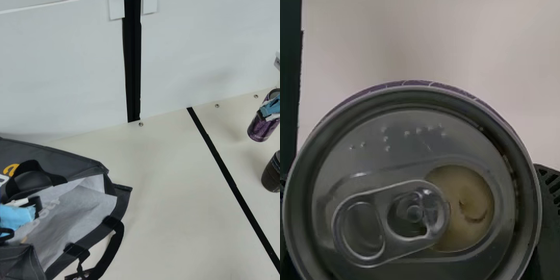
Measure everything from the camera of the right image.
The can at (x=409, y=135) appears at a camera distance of 9 cm.
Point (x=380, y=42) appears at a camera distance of 32 cm.
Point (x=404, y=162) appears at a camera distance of 9 cm.
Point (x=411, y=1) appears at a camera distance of 32 cm.
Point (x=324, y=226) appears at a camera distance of 9 cm.
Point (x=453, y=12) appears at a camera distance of 32 cm.
